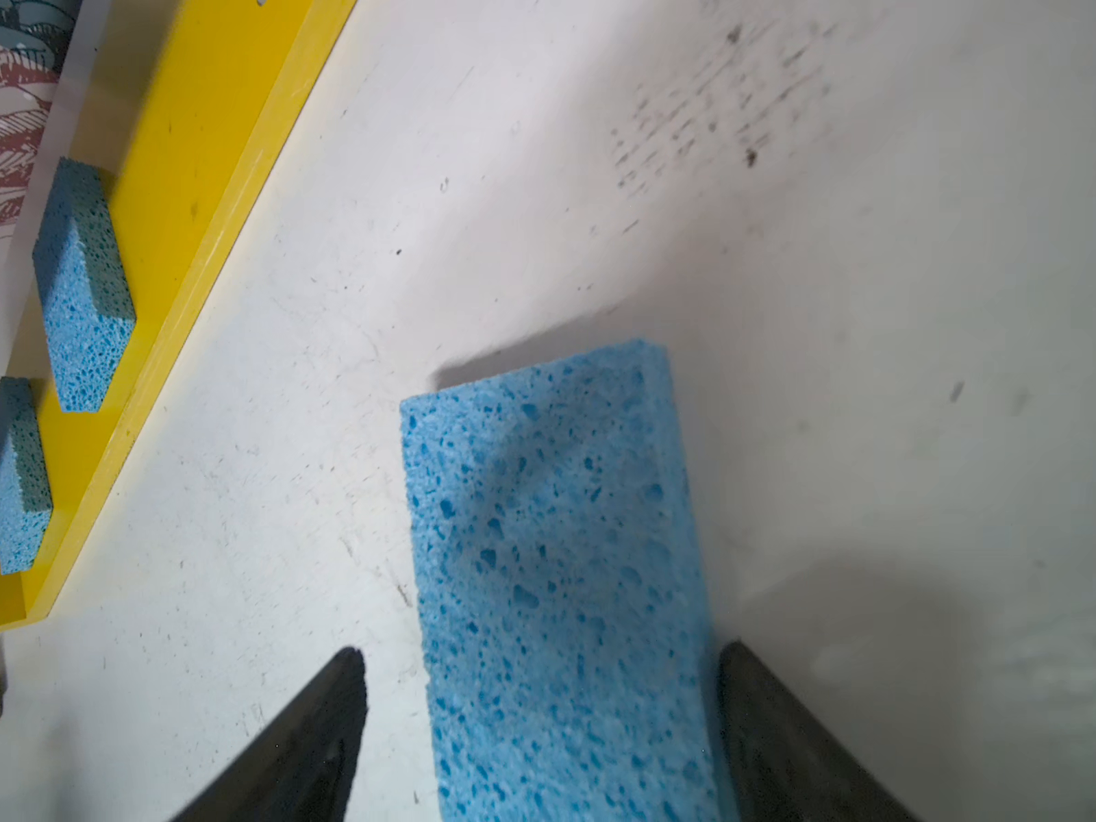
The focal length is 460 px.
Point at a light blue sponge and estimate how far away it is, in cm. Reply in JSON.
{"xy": [17, 466], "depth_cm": 32.1}
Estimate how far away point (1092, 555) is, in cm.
7.0
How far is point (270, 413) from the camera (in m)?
0.19
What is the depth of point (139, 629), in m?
0.27
